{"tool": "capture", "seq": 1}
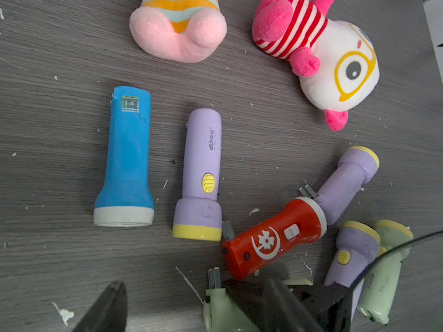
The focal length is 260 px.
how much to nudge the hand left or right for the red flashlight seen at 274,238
8.4 cm right.

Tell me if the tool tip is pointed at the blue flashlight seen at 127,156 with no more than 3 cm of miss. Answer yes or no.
No.

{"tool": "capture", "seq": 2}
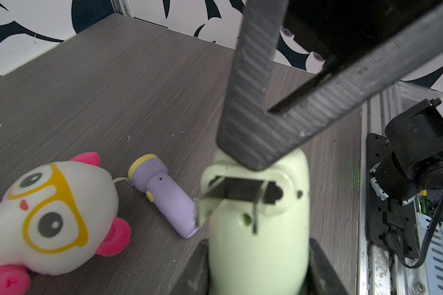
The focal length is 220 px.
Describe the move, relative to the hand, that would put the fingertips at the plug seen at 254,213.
0.0 cm right, then 4.1 cm up, then 1.8 cm back.

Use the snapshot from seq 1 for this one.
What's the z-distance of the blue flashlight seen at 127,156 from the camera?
21.3 cm.

